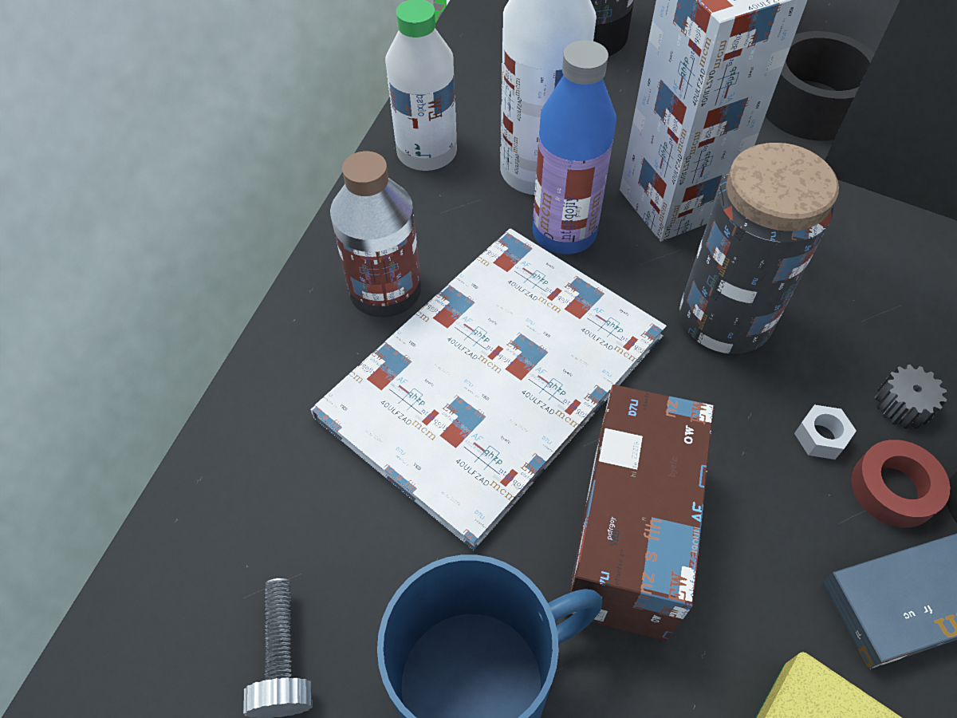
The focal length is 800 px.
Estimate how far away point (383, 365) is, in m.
0.59
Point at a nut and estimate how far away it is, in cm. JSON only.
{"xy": [830, 422], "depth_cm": 57.3}
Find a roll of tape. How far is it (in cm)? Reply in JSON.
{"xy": [911, 466], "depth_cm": 55.0}
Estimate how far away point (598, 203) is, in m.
0.64
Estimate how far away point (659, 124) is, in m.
0.61
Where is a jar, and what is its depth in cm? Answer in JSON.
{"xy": [757, 245], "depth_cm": 51.0}
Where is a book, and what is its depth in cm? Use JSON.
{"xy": [488, 383], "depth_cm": 58.6}
